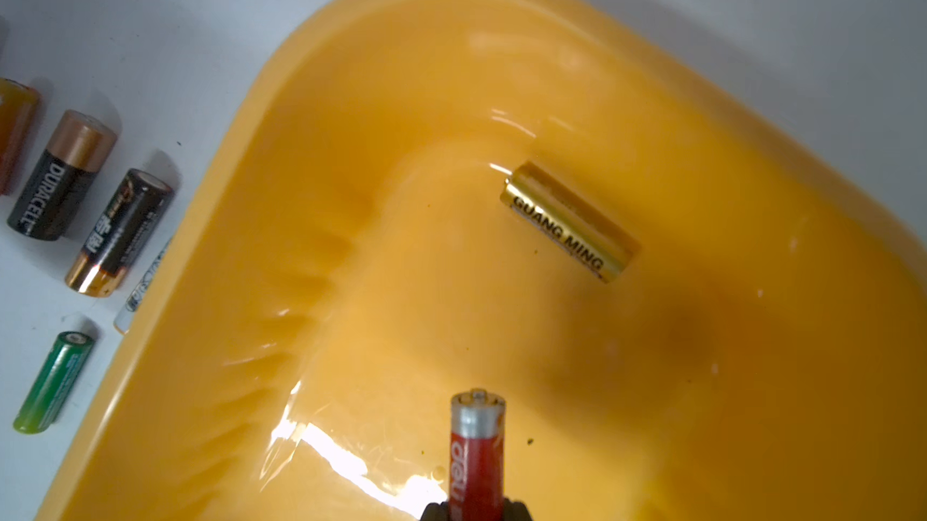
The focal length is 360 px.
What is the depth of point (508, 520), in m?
0.085
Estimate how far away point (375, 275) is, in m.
0.136
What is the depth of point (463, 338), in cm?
13.6
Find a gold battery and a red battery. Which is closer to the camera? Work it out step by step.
Gold battery: at (567, 221), depth: about 12.0 cm
Red battery: at (476, 473), depth: about 8.2 cm
Depths: 8.2 < 12.0
Closer to the camera: red battery
